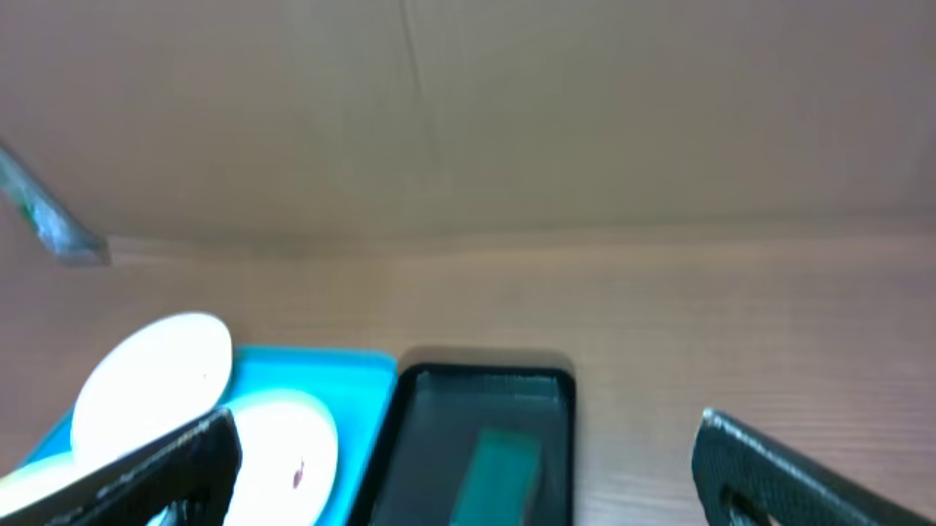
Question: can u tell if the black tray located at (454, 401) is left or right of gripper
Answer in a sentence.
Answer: The black tray located at (454, 401) lies to the gripper's left.

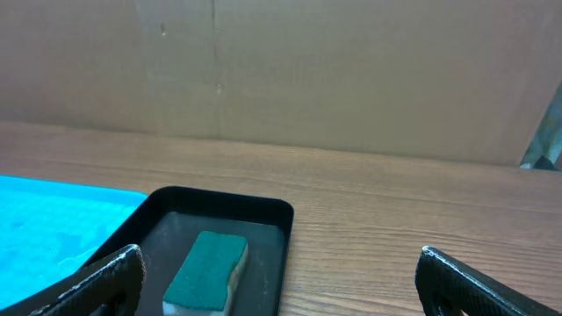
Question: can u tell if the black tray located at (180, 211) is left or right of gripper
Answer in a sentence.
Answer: The black tray located at (180, 211) lies to the gripper's left.

